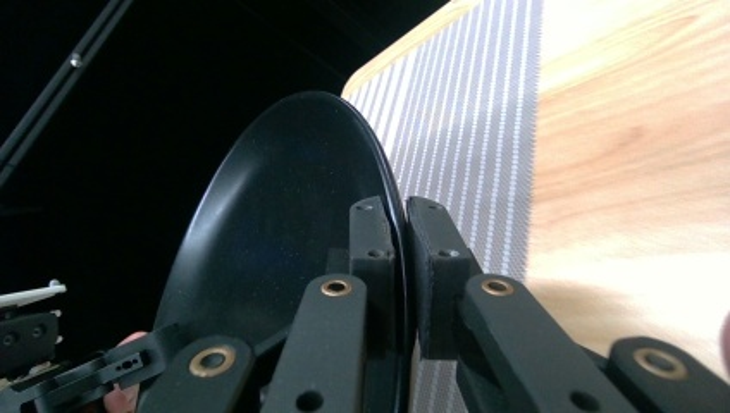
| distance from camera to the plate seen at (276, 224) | 195 millimeters |
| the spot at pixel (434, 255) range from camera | 76 millimeters |
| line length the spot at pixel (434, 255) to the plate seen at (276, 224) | 133 millimeters |
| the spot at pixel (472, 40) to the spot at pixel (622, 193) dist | 221 millimeters |
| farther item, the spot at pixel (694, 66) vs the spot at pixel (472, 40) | the spot at pixel (472, 40) |
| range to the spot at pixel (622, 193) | 181 millimeters |
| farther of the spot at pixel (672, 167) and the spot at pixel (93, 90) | the spot at pixel (93, 90) |
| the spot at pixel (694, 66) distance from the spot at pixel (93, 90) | 1140 millimeters |
